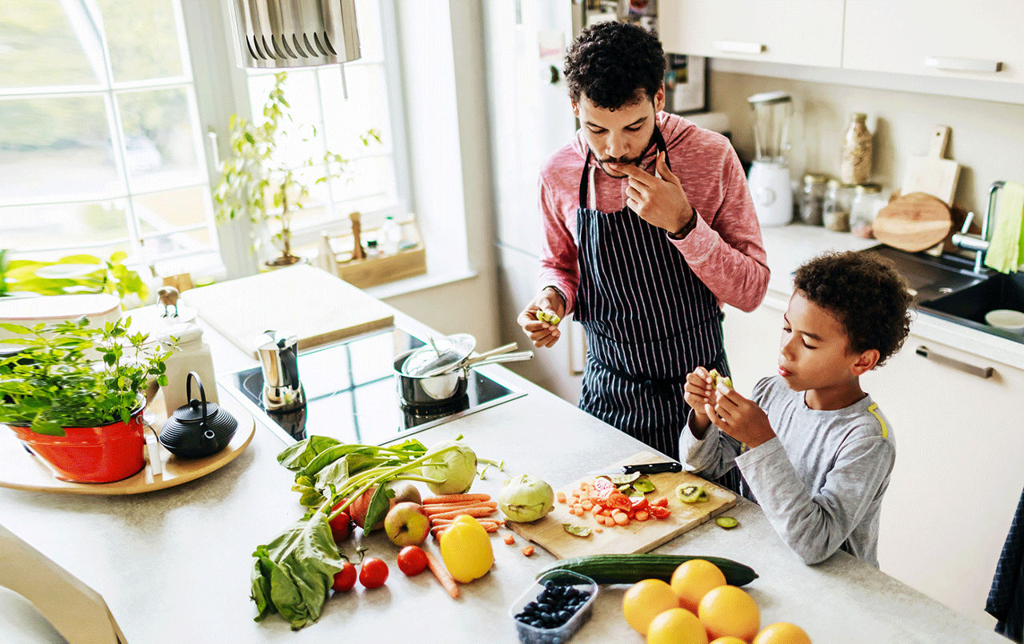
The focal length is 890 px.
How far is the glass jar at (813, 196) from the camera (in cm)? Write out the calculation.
Edge pixels: (815, 173), (808, 224)
Real span ~ 17.1 cm
Span in the image = sqrt((815 - 808)**2 + (224 - 173)**2) = 51 px
Depth = focal length * real span / span in the image = 890 * 17.1 / 51 = 298.4 cm
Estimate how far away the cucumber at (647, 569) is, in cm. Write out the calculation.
Edge pixels: (537, 573), (758, 576)
Real span ~ 30.9 cm
Span in the image = sqrt((758 - 537)**2 + (576 - 573)**2) = 221 px
Depth = focal length * real span / span in the image = 890 * 30.9 / 221 = 124.4 cm
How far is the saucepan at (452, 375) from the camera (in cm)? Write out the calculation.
Edge pixels: (400, 402), (515, 343)
Real span ~ 27.0 cm
Span in the image = sqrt((515 - 400)**2 + (402 - 343)**2) = 129 px
Depth = focal length * real span / span in the image = 890 * 27.0 / 129 = 186.3 cm
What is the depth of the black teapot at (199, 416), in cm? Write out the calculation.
Edge pixels: (199, 376), (165, 448)
Real span ~ 14.9 cm
Span in the image = sqrt((199 - 165)**2 + (448 - 376)**2) = 80 px
Depth = focal length * real span / span in the image = 890 * 14.9 / 80 = 165.8 cm
